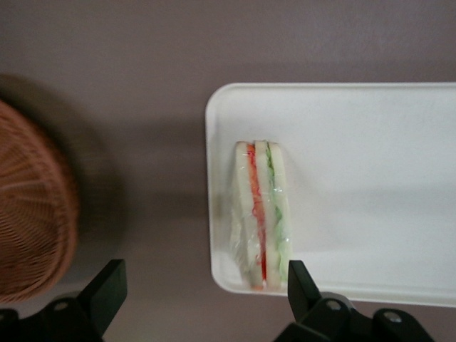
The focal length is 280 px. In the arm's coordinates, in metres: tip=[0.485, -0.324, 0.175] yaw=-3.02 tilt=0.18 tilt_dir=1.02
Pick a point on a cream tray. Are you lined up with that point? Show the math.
Cream tray: pixel (370, 163)
Where the gripper would land: (233, 181)
Gap right in the picture ≈ 0.150 m
Gap up in the picture ≈ 0.017 m
Picture right, in the arm's axes = (cos(yaw), sin(yaw)) = (cos(-3.02), sin(-3.02)) = (-0.993, -0.121)
Picture up, in the arm's axes = (-sin(yaw), cos(yaw)) = (0.121, -0.993)
Move = gap right · picture right + gap up · picture up = 0.150 · (-0.993, -0.121) + 0.017 · (0.121, -0.993) = (-0.147, -0.035) m
New position = tip + move = (0.485, -0.324) + (-0.147, -0.035) = (0.338, -0.359) m
Length of the move = √((-0.147)² + (-0.035)²) = 0.151 m
Lined up (within 0.02 m)? 0.151 ≥ 0.02, so no
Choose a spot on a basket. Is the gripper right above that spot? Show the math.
Basket: pixel (33, 213)
Where the gripper would land: (233, 181)
Gap right in the picture ≈ -0.264 m
Gap up in the picture ≈ -0.056 m
Picture right, in the arm's axes = (cos(yaw), sin(yaw)) = (cos(-3.02), sin(-3.02)) = (-0.993, -0.121)
Picture up, in the arm's axes = (-sin(yaw), cos(yaw)) = (0.121, -0.993)
Move = gap right · picture right + gap up · picture up = -0.264 · (-0.993, -0.121) + (-0.056) · (0.121, -0.993) = (0.255, 0.088) m
New position = tip + move = (0.485, -0.324) + (0.255, 0.088) = (0.740, -0.236) m
Length of the move = √(0.255² + 0.088²) = 0.270 m
Lined up (within 0.02 m)? 0.270 ≥ 0.02, so no
